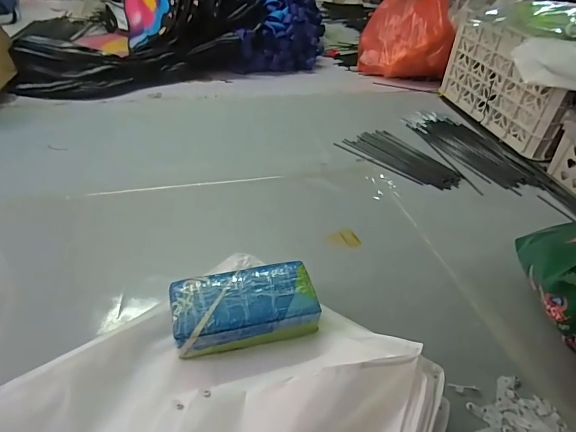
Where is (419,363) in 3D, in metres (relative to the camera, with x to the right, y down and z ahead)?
(0.167, 0.188, 0.505)

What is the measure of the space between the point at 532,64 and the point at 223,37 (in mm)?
873

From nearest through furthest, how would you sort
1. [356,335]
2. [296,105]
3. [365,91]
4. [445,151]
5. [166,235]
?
[356,335] < [166,235] < [445,151] < [296,105] < [365,91]

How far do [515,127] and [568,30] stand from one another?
0.25m

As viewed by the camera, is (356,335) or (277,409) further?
(356,335)

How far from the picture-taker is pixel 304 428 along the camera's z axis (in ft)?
1.44

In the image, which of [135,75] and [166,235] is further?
[135,75]

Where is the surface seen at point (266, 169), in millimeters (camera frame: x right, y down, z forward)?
(-49, -104, 894)

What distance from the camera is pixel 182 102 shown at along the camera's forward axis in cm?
114.5

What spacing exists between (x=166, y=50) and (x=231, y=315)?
100.2 centimetres

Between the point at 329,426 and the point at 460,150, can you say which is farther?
the point at 460,150

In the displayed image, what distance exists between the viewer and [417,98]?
4.208 feet

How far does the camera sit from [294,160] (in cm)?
94.0

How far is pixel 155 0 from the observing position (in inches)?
54.73

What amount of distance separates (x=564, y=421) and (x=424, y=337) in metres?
0.19

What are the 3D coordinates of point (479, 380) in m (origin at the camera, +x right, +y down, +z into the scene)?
(0.264, 0.227, 0.549)

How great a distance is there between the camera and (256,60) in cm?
133.0

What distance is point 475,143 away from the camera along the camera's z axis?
1.10m

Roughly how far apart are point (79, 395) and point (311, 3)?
1.54 metres

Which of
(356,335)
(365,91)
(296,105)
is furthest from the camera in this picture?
(365,91)

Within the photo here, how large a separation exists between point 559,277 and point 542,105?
0.68 meters

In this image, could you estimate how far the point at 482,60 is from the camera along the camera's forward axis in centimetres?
115.9

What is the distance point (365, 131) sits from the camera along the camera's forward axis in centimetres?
109.8
